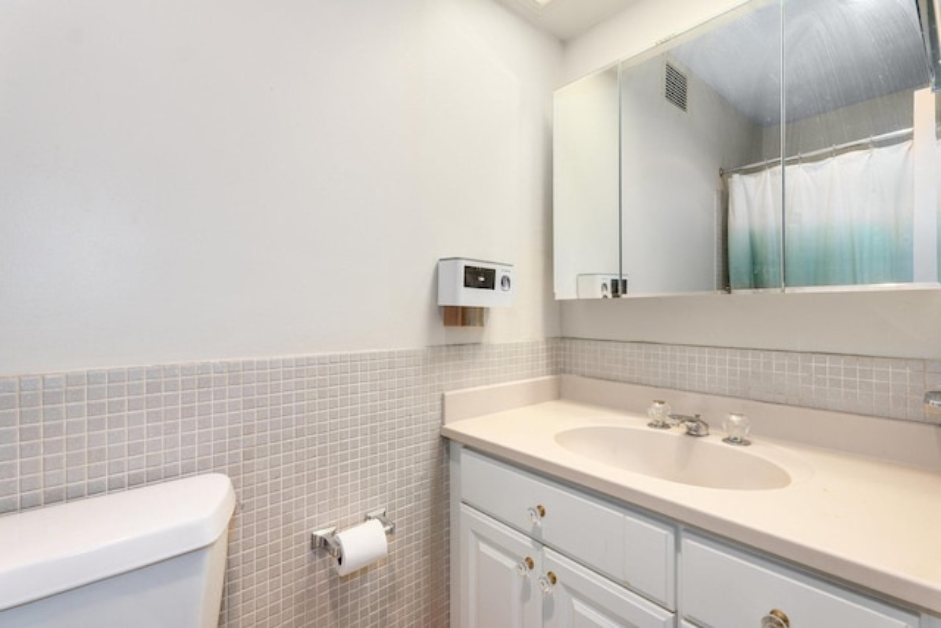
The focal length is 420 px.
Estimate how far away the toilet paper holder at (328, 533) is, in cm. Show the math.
Edges: (311, 549), (392, 520)
True size: about 21.8 cm
Size in pixels = sqrt((392 - 311)^2 + (549 - 520)^2) = 86 px
Depth = focal length * true size / size in pixels = 420 * 21.8 / 86 = 106.5 cm
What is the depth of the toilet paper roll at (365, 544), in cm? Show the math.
Edges: (336, 559), (387, 539)
True size: about 13.9 cm
Size in pixels = sqrt((387 - 336)^2 + (559 - 539)^2) = 55 px
Depth = focal length * true size / size in pixels = 420 * 13.9 / 55 = 106.1 cm
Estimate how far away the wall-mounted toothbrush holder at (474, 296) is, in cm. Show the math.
Edges: (436, 291), (512, 291)
True size: about 23.6 cm
Size in pixels = 512 - 436 = 76 px
Depth = focal length * true size / size in pixels = 420 * 23.6 / 76 = 130.4 cm
